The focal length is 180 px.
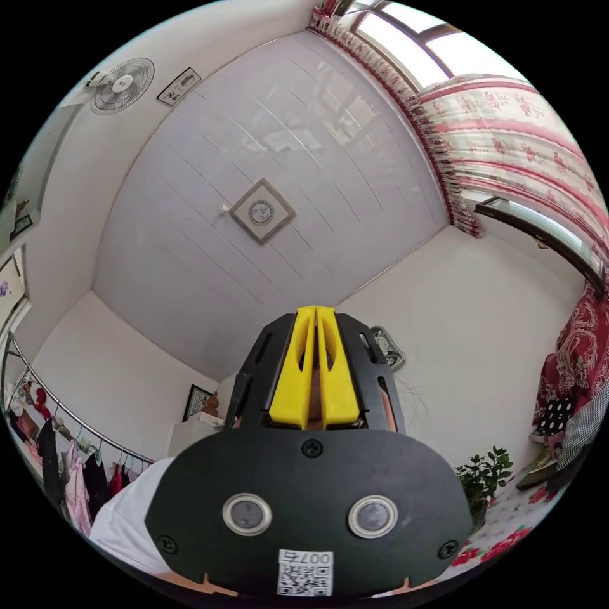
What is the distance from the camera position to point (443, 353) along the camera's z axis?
1.358 meters

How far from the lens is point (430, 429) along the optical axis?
3.410 ft

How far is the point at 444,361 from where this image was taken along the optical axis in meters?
1.308

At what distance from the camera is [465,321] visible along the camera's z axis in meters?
1.347

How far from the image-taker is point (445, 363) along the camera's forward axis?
1291 millimetres

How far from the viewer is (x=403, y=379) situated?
1.482 meters

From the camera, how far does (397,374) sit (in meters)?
1.546

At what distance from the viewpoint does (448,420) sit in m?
0.983

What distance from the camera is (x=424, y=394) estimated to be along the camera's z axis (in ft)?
4.149
